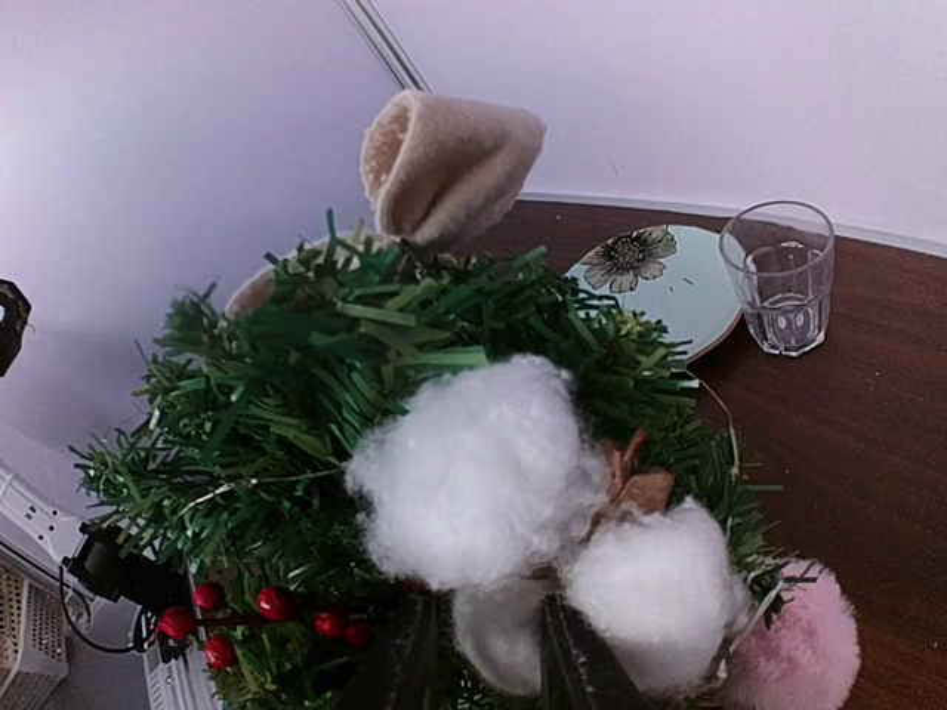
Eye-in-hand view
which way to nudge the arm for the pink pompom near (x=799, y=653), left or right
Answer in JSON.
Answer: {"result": "right"}
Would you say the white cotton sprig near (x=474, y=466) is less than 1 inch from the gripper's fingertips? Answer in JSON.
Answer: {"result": false}
